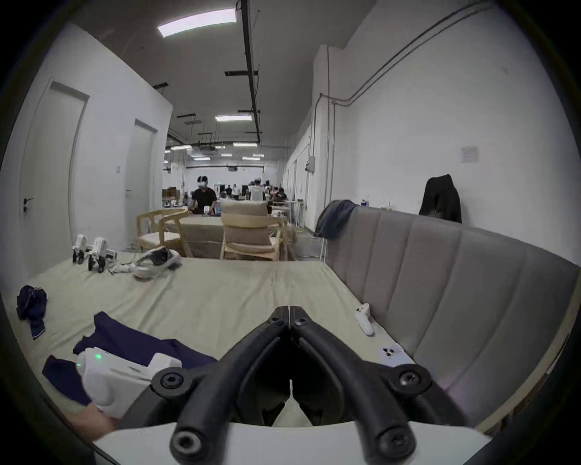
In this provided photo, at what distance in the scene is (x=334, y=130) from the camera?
10.993 ft

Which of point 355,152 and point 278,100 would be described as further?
point 278,100

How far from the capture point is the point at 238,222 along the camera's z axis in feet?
4.152

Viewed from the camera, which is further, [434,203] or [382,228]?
[434,203]

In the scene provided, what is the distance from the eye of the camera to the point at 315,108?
3735mm

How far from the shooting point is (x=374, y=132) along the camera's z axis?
7.919 feet

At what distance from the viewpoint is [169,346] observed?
0.311 meters

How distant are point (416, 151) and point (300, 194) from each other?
401.8 centimetres

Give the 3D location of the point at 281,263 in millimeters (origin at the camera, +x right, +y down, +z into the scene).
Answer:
(-56, 183, 1027)

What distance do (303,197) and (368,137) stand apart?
2.643m

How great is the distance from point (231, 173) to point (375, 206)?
6558 millimetres

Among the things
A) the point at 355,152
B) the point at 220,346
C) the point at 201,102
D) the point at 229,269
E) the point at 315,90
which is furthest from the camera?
the point at 201,102

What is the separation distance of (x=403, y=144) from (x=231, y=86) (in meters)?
6.662

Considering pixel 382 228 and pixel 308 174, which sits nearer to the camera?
pixel 382 228

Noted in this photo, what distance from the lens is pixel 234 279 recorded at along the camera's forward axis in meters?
0.761

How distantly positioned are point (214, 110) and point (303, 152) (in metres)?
5.443

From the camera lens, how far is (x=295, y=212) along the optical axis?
5.541m

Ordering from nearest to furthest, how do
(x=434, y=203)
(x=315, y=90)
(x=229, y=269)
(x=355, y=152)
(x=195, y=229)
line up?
(x=229, y=269) < (x=434, y=203) < (x=195, y=229) < (x=355, y=152) < (x=315, y=90)

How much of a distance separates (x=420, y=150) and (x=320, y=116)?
267.7 centimetres

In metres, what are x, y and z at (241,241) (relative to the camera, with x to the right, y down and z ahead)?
(-0.411, 0.073, 1.418)

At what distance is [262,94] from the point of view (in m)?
5.608

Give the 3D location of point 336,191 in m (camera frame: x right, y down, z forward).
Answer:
(1.006, -0.921, 3.629)

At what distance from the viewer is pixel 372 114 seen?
2.392m
